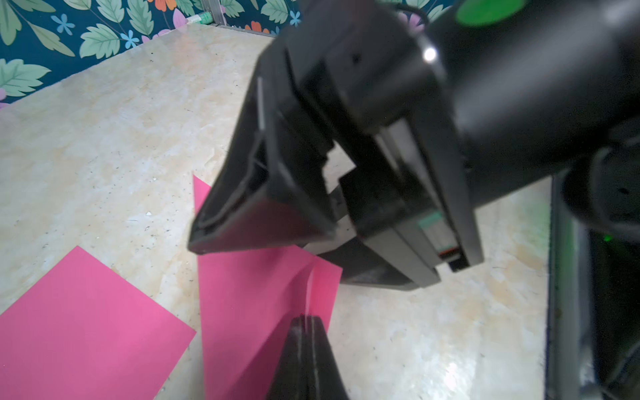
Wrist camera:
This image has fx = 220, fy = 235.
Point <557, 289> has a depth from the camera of 153 millimetres.
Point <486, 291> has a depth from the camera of 155 millimetres.
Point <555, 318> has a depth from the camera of 144 millimetres.
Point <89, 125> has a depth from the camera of 309 millimetres.
